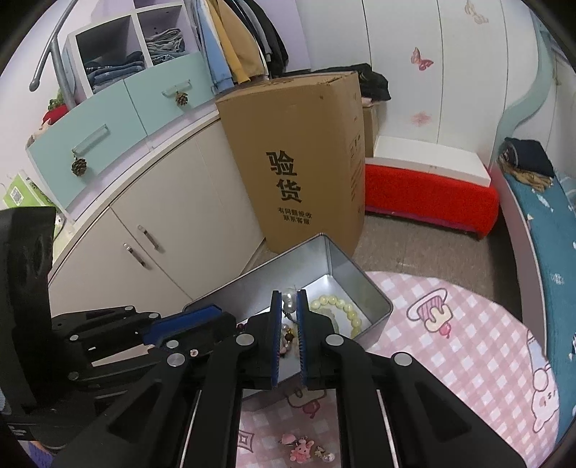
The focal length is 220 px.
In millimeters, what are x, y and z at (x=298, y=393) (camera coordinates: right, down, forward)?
(9, 134, 163)

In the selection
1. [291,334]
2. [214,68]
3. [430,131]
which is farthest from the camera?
[430,131]

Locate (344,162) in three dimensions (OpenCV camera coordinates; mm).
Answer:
(175, -249, 657)

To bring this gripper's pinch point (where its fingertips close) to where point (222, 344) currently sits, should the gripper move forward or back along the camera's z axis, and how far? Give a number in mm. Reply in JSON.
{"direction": "back", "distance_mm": 55}

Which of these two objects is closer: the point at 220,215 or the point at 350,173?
the point at 350,173

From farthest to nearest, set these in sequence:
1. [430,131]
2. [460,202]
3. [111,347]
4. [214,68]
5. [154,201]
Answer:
[430,131], [460,202], [214,68], [154,201], [111,347]

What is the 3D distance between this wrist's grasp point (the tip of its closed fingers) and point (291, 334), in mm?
87

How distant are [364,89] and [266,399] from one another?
1075 millimetres

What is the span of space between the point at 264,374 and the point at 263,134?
0.733 metres

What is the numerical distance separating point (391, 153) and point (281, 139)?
0.623m

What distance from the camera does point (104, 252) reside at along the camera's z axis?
1.501ft

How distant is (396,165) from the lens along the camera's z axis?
0.940 meters

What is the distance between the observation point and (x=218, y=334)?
12.5cm

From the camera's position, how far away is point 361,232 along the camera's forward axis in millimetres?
1160

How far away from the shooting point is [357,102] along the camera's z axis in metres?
0.654

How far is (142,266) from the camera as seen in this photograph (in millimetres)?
585

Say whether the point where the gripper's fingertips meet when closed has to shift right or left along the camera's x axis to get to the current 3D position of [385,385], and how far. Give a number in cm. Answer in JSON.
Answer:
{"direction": "right", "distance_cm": 3.3}

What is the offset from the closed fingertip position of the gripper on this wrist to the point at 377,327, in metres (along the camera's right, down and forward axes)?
(0.060, 0.023, 0.008)

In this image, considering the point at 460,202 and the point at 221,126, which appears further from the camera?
the point at 460,202

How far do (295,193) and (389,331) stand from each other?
0.705 meters

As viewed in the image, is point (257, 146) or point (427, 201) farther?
point (427, 201)

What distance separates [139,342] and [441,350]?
0.247m

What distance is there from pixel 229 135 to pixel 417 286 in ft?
2.563

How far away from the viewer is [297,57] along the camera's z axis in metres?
0.911

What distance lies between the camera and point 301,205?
86.8 cm

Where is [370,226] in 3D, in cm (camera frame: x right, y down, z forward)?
(45.6, -8.5, 119.8)

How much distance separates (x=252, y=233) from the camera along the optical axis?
3.538 ft
